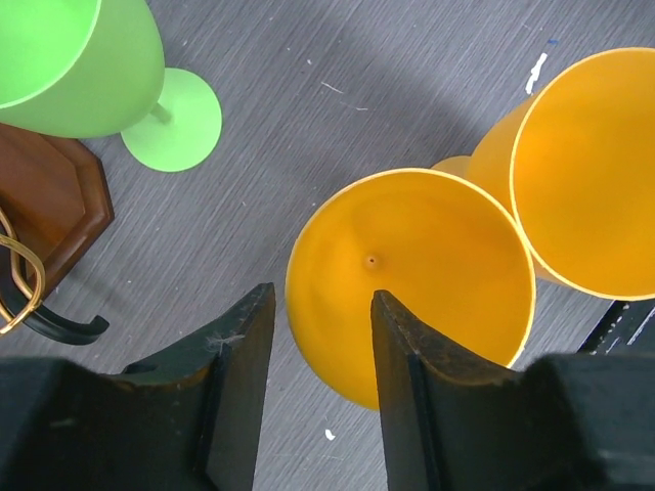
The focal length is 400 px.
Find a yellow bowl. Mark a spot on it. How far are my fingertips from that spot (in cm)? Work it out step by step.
Where the fingertips would meet: pixel (321, 293), depth ~ 14.9 cm
Yellow bowl: pixel (420, 234), depth ~ 19.6 cm
Forward = object depth - fingertip depth = 19.6 - 14.9 = 4.7 cm
Right of the fingertips ~ 4.7 cm
Down from the fingertips ~ -2.3 cm
Straight-line distance = sqrt(forward**2 + right**2 + down**2) = sqrt(4.7**2 + 4.7**2 + (-2.3)**2) = 7.0 cm
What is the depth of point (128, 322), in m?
0.30
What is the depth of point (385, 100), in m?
0.29
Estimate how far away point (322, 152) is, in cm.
29.3
